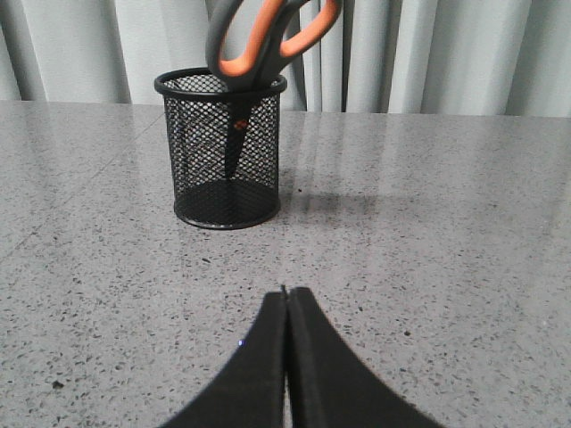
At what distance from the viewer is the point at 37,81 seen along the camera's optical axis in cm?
62.0

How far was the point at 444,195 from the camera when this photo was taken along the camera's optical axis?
36.0 cm

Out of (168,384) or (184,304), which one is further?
(184,304)

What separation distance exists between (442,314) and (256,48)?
0.573 feet

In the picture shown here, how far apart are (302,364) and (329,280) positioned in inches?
7.01

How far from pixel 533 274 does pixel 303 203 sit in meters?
0.162

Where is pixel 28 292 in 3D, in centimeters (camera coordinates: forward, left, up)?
(24.0, 14.2, -4.8)

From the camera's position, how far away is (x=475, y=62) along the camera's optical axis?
57.9 centimetres

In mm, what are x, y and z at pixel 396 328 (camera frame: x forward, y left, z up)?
(221, -54, -62)

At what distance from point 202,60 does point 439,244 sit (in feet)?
1.385

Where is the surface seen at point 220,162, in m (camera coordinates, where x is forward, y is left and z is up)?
(0.284, 0.044, 0.027)

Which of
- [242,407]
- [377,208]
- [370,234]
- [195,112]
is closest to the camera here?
[242,407]

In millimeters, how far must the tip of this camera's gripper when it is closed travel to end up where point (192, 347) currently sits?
107

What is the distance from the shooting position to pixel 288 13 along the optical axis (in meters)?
0.230

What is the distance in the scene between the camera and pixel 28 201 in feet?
1.107

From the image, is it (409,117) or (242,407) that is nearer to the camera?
(242,407)

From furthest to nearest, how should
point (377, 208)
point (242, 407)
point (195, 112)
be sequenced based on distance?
point (377, 208) → point (195, 112) → point (242, 407)

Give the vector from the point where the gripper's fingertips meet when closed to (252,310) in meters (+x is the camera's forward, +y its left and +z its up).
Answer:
(0.113, 0.020, -0.024)

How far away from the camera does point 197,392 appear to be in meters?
0.185

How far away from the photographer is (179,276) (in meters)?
0.255

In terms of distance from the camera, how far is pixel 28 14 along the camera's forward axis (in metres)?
0.565

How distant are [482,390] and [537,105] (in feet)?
1.723

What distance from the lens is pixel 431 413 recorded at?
0.178m

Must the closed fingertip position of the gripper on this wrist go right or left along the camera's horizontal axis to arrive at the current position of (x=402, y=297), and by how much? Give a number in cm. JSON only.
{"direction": "right", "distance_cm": 6.2}

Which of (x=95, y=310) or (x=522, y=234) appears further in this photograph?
(x=522, y=234)

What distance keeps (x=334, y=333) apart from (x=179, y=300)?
0.165 meters

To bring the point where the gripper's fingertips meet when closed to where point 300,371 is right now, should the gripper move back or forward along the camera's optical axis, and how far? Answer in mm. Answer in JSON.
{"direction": "back", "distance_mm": 39}
